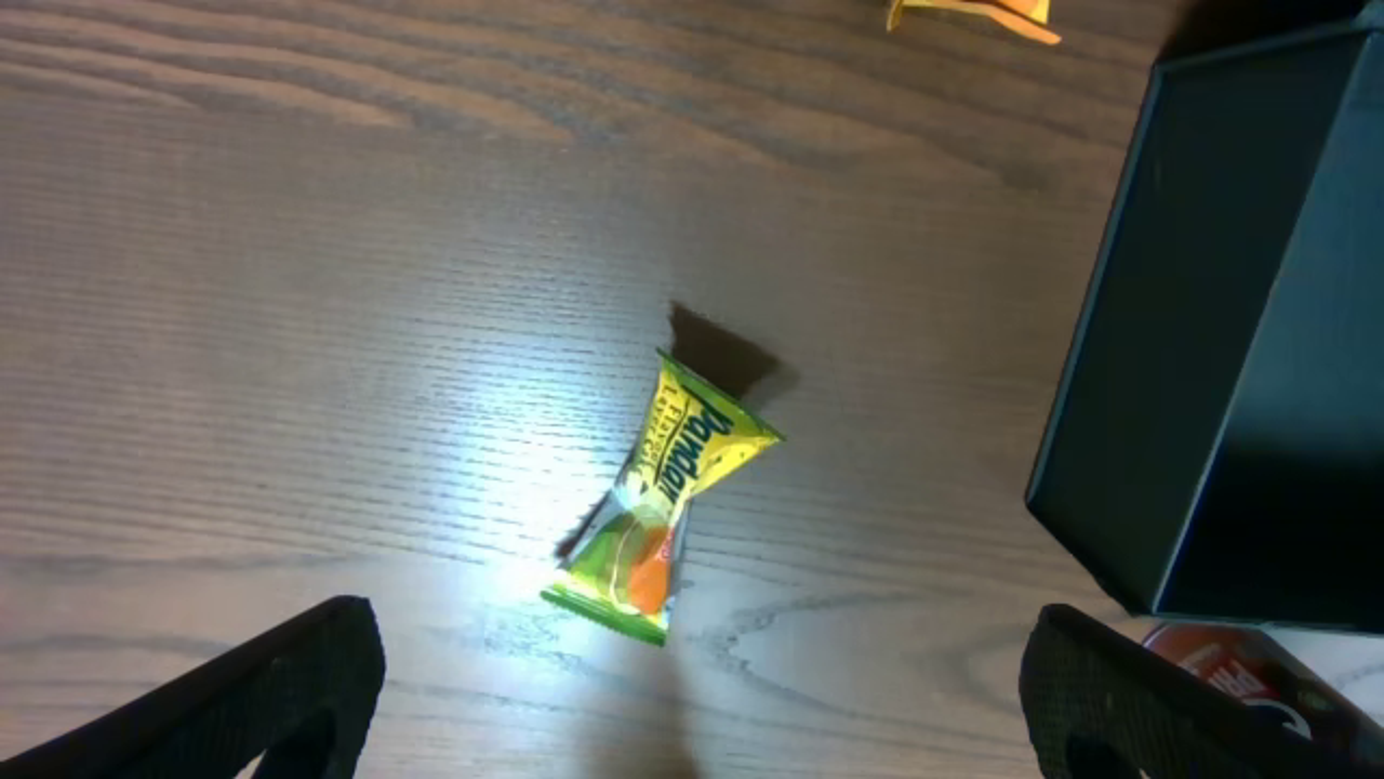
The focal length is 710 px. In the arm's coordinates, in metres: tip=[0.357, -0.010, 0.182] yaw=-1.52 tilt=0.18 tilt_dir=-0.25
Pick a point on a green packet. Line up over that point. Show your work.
Green packet: at (703, 436)
Spot straight below the gripper: (669, 337)
Gap right in the image ≈ 0.013 m
Gap up in the image ≈ -0.029 m
Image right, in the arm's axes = (cos(yaw), sin(yaw)) = (cos(-1.52), sin(-1.52)) = (0.051, -0.999)
Image up, in the arm's axes = (-sin(yaw), cos(yaw)) = (0.999, 0.051)
Move = gap right · image right + gap up · image up = 0.013 · (0.051, -0.999) + (-0.029) · (0.999, 0.051) = (-0.028, -0.014) m
Target = tip + move = (0.357, -0.010) + (-0.028, -0.014) = (0.329, -0.024) m
Length of the move = √((-0.028)² + (-0.014)²) = 0.031 m
Already lined up (within 0.02 m)? 0.031 ≥ 0.02, so no
